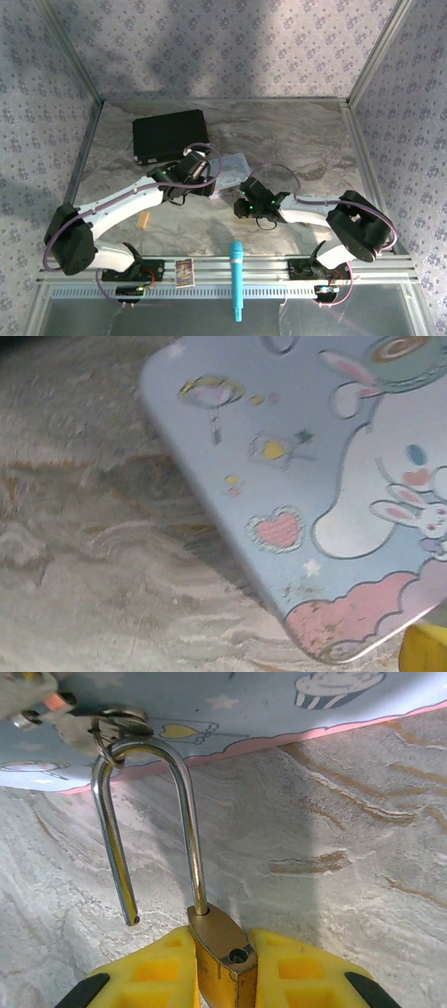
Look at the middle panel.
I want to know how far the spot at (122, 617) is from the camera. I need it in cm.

20.8cm from the camera.

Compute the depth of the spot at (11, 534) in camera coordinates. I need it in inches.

Somewhere near 8.2in.

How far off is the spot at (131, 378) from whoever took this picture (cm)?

I'd estimate 22.4cm.

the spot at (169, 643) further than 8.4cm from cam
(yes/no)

Yes.

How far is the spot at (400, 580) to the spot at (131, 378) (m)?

Somewhere around 0.169m.

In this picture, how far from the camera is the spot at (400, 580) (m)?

0.145m or so.

